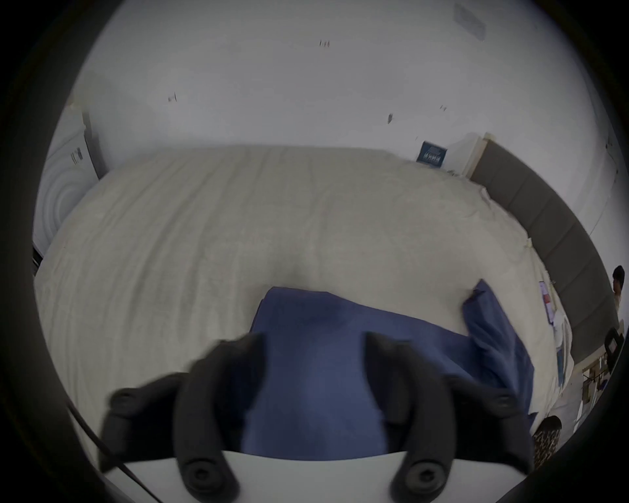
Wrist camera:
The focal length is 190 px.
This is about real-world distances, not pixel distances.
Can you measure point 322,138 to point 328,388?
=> 33.4 inches
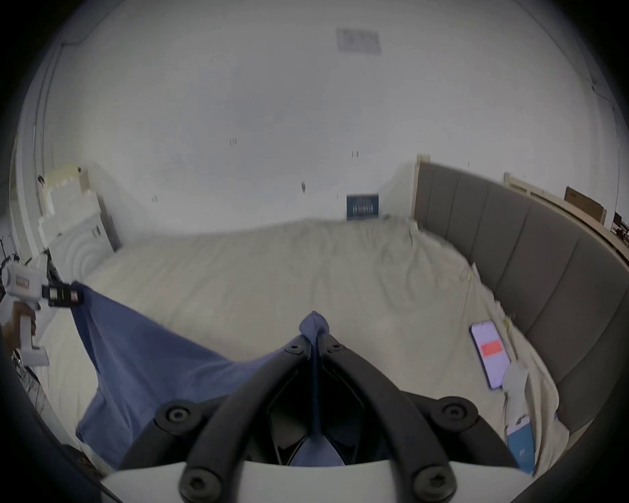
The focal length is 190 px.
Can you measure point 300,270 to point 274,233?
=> 13.3 inches
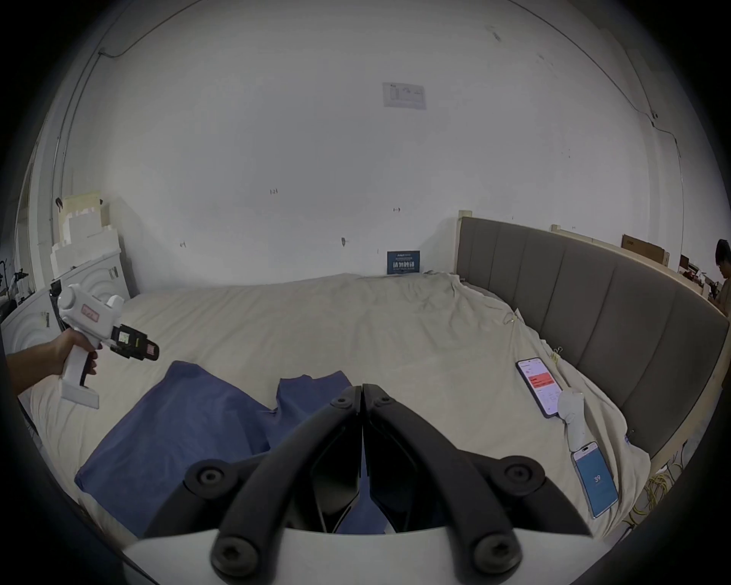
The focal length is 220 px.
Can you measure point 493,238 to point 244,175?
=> 46.3 inches
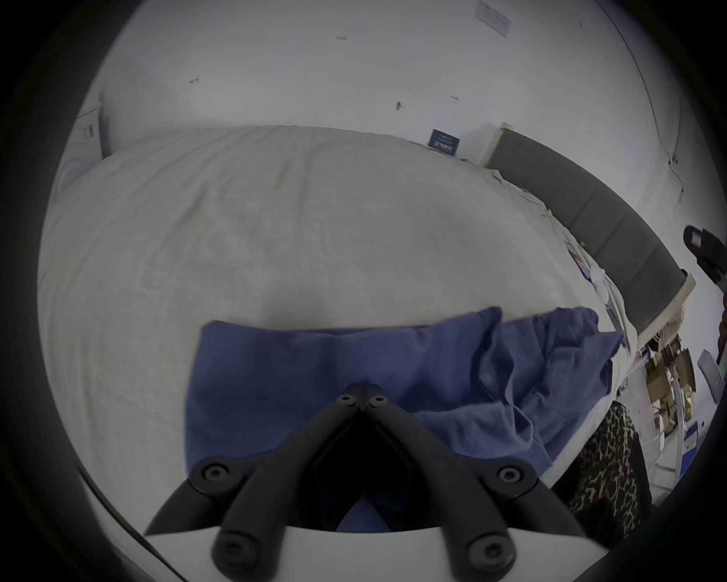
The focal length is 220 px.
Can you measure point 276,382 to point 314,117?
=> 42.1 inches
